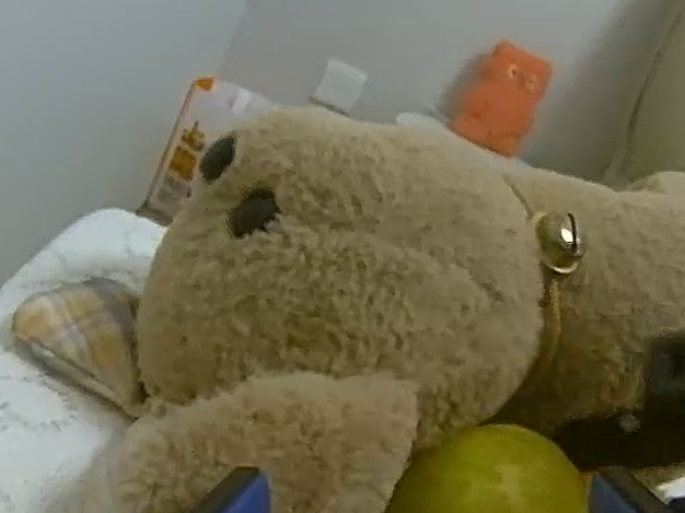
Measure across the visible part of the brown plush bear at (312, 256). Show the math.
Real size ~ 10.1 cm
Edge pixels: (222, 139), (449, 432)
Size in pixels = sqrt((449 - 222)**2 + (432 - 139)**2) = 371 px
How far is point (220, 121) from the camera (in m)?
1.48
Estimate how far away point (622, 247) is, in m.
0.25
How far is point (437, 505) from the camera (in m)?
0.20
